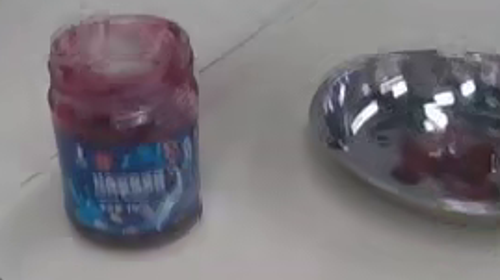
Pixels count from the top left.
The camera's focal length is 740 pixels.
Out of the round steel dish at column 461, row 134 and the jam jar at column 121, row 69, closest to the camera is the jam jar.
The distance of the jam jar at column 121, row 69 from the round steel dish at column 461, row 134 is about 7.1 in.
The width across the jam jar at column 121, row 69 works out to 2.0 in.
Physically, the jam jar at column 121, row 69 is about 3.5 in in length.
